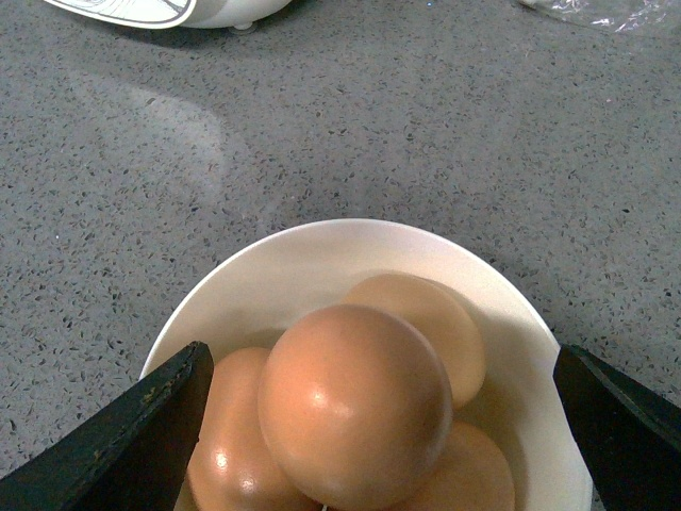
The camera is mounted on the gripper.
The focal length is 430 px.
How far into the scene is the surface at <253, 197>, counting from the camera, in mm?
Answer: 201 mm
Give me the range from the camera to the surface at <439, 121>. I need it in mm.
Answer: 225 mm
Which is farther away in this picture, the surface at <14, 241> or the surface at <548, 98>?
Answer: the surface at <548, 98>
How much distance separates the camera from the surface at <128, 178>, in mm?
Answer: 207 mm
How far off is the surface at <200, 444> from whoever took this picture, in mm?
Answer: 110 mm
For this image, is the surface at <446, 285> less than 300 mm away from the camera? (Y/N)
Answer: Y
I need the actual distance from the surface at <446, 285> to the surface at <128, 178>, not the on-screen one. I need it in mm.
Answer: 163 mm
